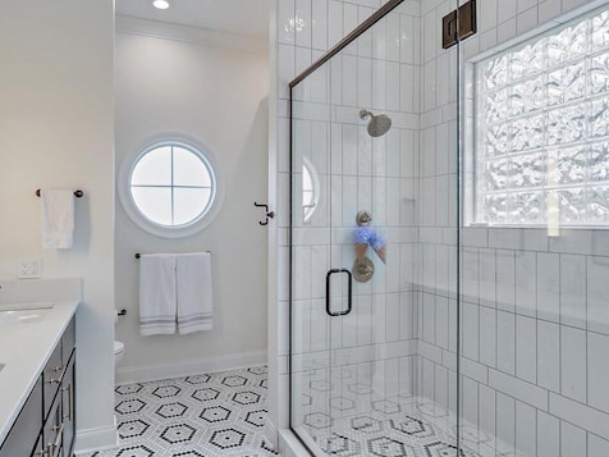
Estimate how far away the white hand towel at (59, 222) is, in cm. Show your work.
Endpoints: (57, 188), (57, 249)
Physical span: about 31.1 cm
Span in pixels = 249 - 188 = 61 px
Focal length: about 410 px
Depth = focal length * physical span / span in pixels = 410 * 31.1 / 61 = 209.0 cm
